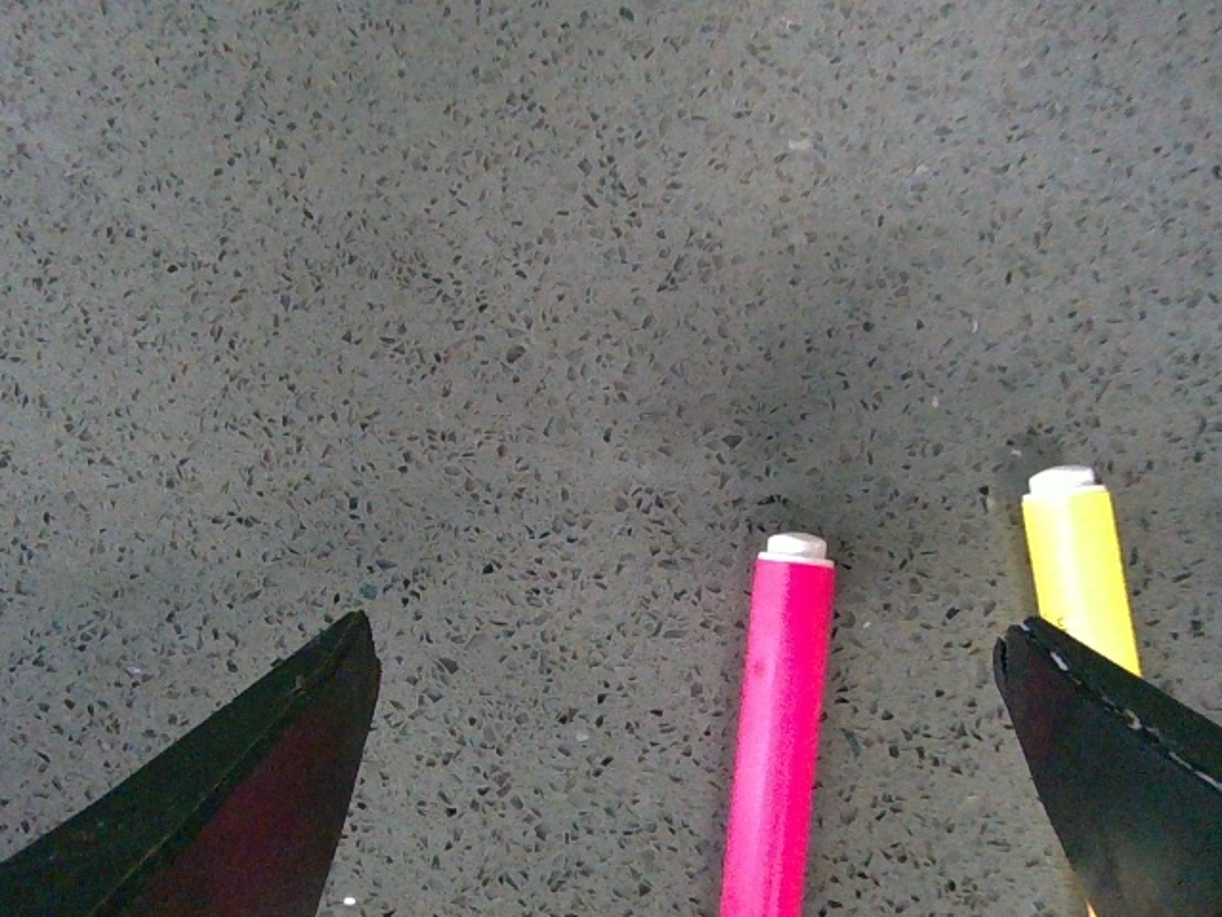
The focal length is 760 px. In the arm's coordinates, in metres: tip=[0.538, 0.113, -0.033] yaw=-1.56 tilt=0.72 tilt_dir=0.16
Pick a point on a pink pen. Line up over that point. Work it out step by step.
Pink pen: at (783, 746)
Going straight down, the gripper lands at: (684, 629)
Offset right in the image ≈ 0.019 m
Offset up in the image ≈ -0.021 m
Image right, in the arm's axes = (cos(yaw), sin(yaw)) = (cos(-1.56), sin(-1.56)) = (0.011, -1.000)
Image up, in the arm's axes = (-sin(yaw), cos(yaw)) = (1.000, 0.011)
Move = offset right × image right + offset up × image up = 0.019 × (0.011, -1.000) + (-0.021) × (1.000, 0.011) = (-0.021, -0.019) m
Goal = tip + move = (0.538, 0.113) + (-0.021, -0.019) = (0.517, 0.094) m
Length of the move = √((-0.021)² + (-0.019)²) = 0.028 m
Already lined up (within 0.02 m)? 0.028 ≥ 0.02, so no
